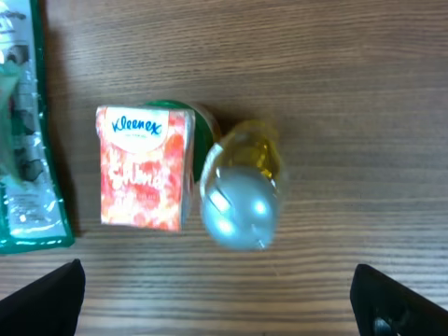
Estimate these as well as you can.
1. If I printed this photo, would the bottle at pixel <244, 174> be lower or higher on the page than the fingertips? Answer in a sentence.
In the photo, the bottle at pixel <244, 174> appears higher than the fingertips.
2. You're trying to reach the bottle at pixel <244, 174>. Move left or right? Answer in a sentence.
In the photo, the bottle at pixel <244, 174> is found to the right of the gripper.
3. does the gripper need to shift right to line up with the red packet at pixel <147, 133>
Nope
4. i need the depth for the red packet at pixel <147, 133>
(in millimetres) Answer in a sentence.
The red packet at pixel <147, 133> is at a depth of 172 millimeters.
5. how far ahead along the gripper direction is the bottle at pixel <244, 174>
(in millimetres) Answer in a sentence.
The bottle at pixel <244, 174> lies ahead of the gripper tips, along the gripper axis, by 38 millimeters.
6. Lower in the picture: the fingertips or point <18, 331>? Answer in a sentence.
In the picture, point <18, 331> appears lower than the fingertips.
